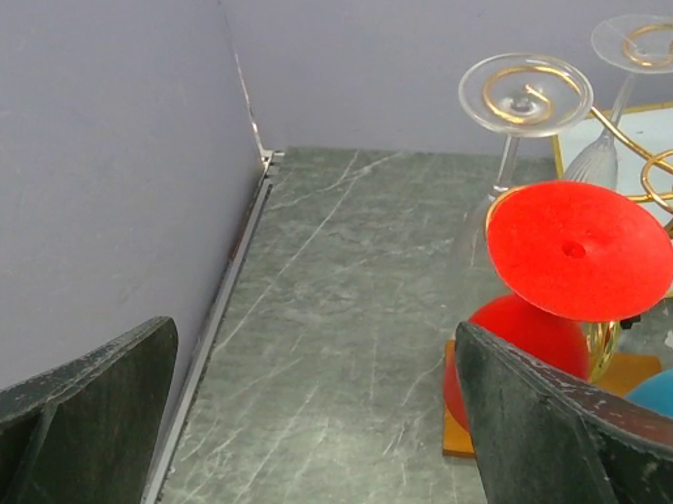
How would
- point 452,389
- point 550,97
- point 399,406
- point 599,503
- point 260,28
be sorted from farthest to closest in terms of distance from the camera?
point 260,28
point 399,406
point 452,389
point 550,97
point 599,503

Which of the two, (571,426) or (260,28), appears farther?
(260,28)

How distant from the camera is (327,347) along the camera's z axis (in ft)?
1.913

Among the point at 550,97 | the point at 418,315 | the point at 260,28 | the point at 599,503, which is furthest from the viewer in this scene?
the point at 260,28

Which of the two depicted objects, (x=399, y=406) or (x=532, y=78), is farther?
(x=399, y=406)

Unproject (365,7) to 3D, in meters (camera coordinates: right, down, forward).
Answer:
(0.034, -0.294, 0.622)

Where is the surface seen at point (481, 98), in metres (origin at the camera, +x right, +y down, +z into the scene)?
(0.079, -0.084, 0.284)

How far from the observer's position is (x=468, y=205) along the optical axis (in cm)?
69.9

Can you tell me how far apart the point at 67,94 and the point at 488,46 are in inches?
19.01

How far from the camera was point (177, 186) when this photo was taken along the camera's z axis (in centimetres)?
56.0

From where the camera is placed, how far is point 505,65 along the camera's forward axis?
296 mm

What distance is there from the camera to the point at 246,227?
72.6 centimetres

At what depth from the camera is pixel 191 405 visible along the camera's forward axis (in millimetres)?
561

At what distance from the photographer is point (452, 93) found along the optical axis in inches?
27.30

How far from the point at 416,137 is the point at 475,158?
90mm

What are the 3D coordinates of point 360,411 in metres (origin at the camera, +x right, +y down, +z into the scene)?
(0.024, 0.168, 0.533)

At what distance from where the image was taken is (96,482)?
0.095 metres

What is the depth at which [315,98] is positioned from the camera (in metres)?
0.736

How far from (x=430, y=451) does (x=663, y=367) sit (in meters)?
0.259

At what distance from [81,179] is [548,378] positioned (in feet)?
1.316

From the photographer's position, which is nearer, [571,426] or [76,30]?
[571,426]

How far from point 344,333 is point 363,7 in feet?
1.282

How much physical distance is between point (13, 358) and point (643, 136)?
25.16 inches
